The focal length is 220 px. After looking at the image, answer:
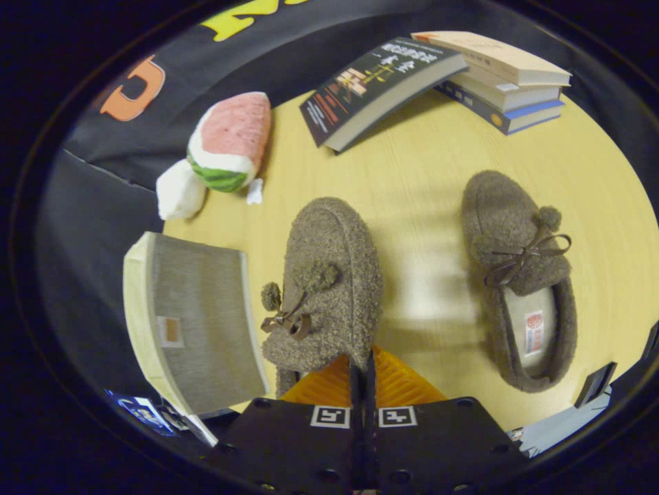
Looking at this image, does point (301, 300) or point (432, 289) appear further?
point (432, 289)

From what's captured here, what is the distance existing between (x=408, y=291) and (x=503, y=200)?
0.141 m

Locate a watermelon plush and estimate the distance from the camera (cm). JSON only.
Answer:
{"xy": [229, 141], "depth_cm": 30.3}

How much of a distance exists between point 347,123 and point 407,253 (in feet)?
0.698

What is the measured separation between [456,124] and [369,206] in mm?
200

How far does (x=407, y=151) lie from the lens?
263 millimetres

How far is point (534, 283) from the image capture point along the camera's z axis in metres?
0.105

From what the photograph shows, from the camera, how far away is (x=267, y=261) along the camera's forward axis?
32.3cm

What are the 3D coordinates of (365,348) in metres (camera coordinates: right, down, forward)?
(0.018, 0.064, 0.110)

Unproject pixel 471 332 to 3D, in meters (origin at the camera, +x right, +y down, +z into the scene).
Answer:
(0.138, 0.099, 0.172)

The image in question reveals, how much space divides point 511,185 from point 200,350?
15.97 inches

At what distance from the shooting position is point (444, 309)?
7.59 inches

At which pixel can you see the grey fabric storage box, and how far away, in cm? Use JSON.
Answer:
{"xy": [194, 323], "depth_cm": 23.2}

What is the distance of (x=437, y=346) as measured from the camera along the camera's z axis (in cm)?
18.5

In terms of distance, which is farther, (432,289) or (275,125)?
(275,125)

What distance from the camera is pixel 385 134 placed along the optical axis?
0.942 feet

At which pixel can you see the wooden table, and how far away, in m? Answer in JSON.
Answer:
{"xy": [418, 179], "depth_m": 0.246}

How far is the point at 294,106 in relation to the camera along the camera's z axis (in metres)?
0.430

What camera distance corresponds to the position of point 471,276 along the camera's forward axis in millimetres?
189

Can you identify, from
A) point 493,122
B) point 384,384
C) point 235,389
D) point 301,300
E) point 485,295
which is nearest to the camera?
point 384,384
